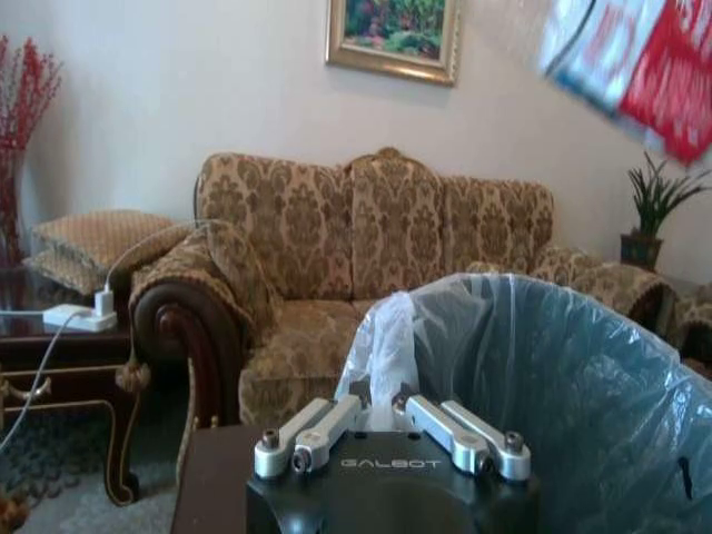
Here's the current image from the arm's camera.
Query: Which of these two is further from the camera: point (174, 169), point (49, 455)?
Result: When point (174, 169) and point (49, 455) are compared by camera distance, the farther is point (174, 169).
Query: Which of these two is further from the camera: point (119, 414), point (498, 70)?
Result: When point (119, 414) and point (498, 70) are compared by camera distance, the farther is point (498, 70).
Query: Which of these two is further from the camera: point (396, 117), point (595, 220)?
Result: When point (396, 117) and point (595, 220) are compared by camera distance, the farther is point (595, 220).
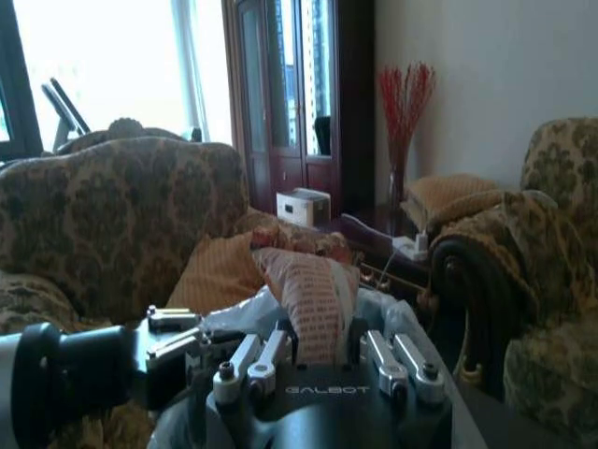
Query: Which of these two is further from the camera: point (494, 63), point (268, 47)?
Result: When point (494, 63) and point (268, 47) are compared by camera distance, the farther is point (268, 47).
Query: Which of these two is further from the camera: point (422, 286), point (501, 141)?
Result: When point (422, 286) and point (501, 141) are compared by camera distance, the farther is point (501, 141).
Query: Which of these two is further from the camera: point (35, 230), point (358, 49)?
Result: When point (35, 230) and point (358, 49) are compared by camera distance, the farther is point (358, 49).
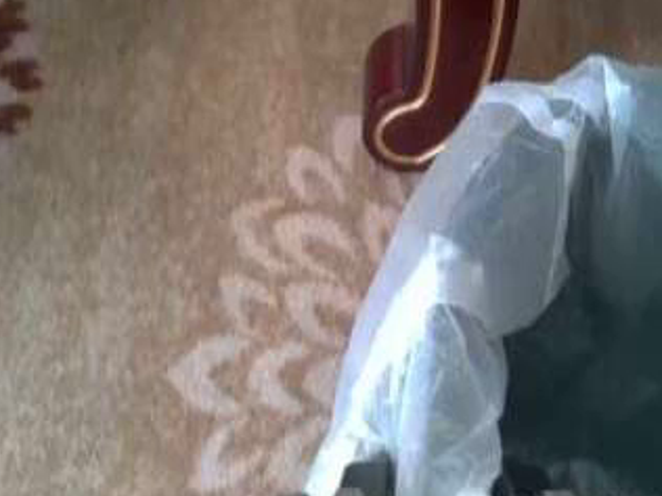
Query: Which of these two is further from the camera: point (164, 394), point (248, 105)?
Result: When point (164, 394) and point (248, 105) are compared by camera distance, the farther is point (248, 105).
Query: Which of these two is further from the camera: point (49, 13), point (112, 264)?
Result: When point (49, 13) and point (112, 264) are compared by camera distance, the farther is point (49, 13).
Query: Which of these two is further from the camera: point (26, 181), point (231, 436)?
Result: When point (26, 181) and point (231, 436) are compared by camera distance, the farther is point (26, 181).
